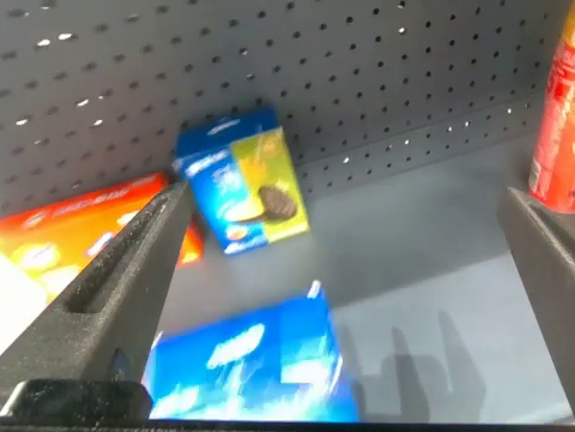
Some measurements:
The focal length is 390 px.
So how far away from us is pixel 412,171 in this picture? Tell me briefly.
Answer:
The camera sees pixel 412,171 at a depth of 18.7 in.
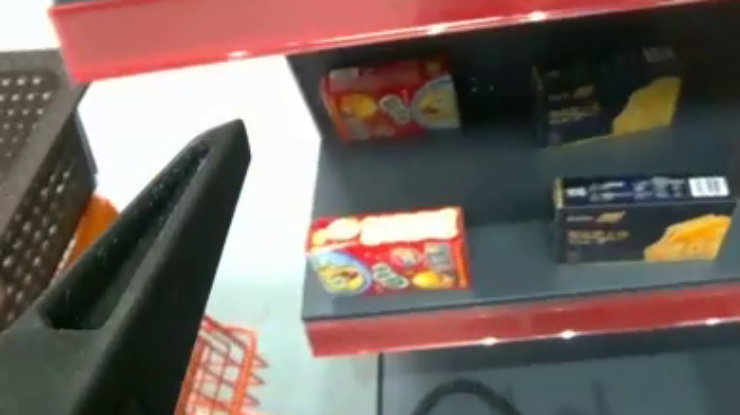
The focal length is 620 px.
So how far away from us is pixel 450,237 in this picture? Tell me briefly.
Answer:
The camera sees pixel 450,237 at a depth of 23.7 in.
